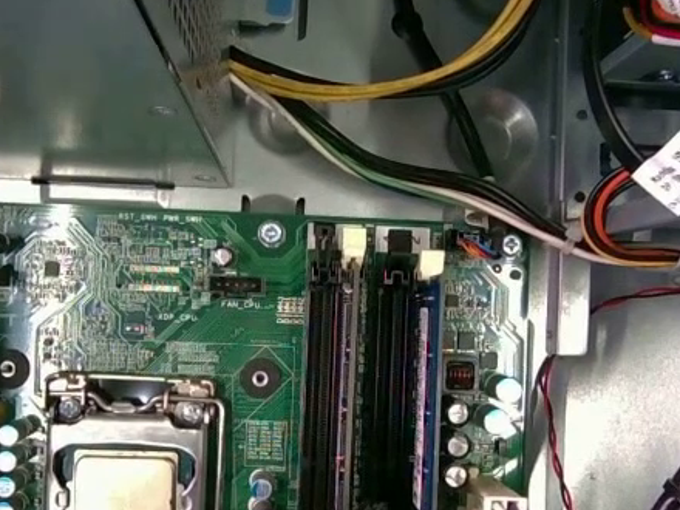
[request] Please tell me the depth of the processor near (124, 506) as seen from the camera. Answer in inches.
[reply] Roughly 6.6 inches.
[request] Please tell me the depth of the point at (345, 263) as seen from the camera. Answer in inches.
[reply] Roughly 6.7 inches.
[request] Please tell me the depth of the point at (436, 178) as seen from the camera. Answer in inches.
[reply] Roughly 7.4 inches.
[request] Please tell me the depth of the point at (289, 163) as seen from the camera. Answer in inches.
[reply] Roughly 7.8 inches.
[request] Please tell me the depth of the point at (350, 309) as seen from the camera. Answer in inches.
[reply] Roughly 6.6 inches.
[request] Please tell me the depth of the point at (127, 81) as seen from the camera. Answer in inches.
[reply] Roughly 4.0 inches.
